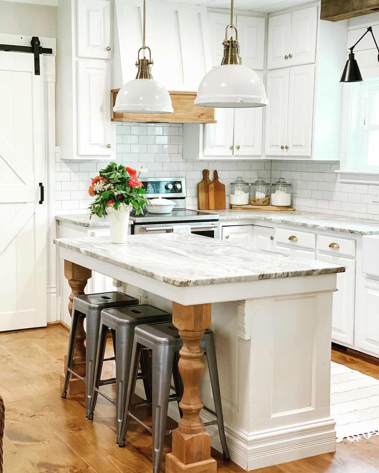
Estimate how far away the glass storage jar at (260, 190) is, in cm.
657.4
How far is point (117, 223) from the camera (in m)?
3.93
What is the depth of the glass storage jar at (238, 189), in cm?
653.1
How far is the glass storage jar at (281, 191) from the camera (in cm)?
645.7
